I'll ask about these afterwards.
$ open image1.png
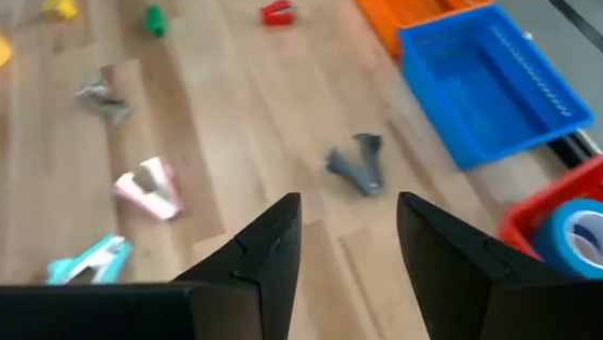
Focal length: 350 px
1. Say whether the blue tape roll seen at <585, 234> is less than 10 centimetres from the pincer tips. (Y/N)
N
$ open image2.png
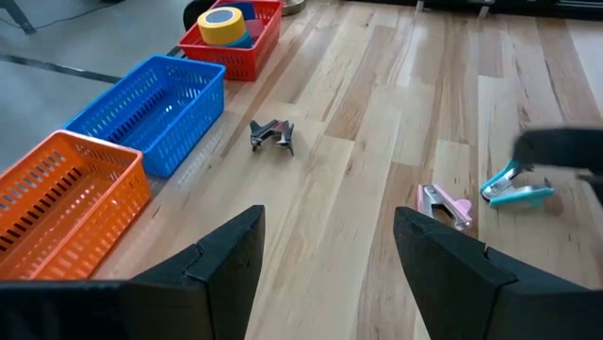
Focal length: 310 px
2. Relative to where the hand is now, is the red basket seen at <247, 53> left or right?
Left
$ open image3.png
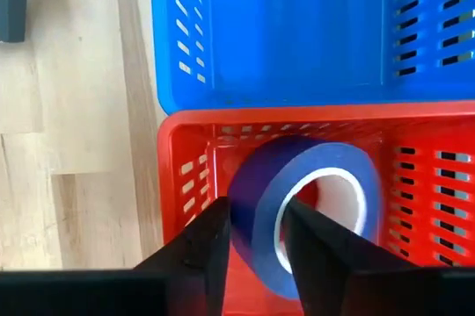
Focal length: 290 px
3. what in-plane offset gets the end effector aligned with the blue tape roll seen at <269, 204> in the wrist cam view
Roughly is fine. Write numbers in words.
Zero centimetres to the right, then one centimetre up
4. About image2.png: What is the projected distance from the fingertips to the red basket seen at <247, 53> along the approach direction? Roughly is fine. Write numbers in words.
Thirty-three centimetres
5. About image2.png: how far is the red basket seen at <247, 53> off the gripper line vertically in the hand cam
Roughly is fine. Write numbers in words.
Seven centimetres up
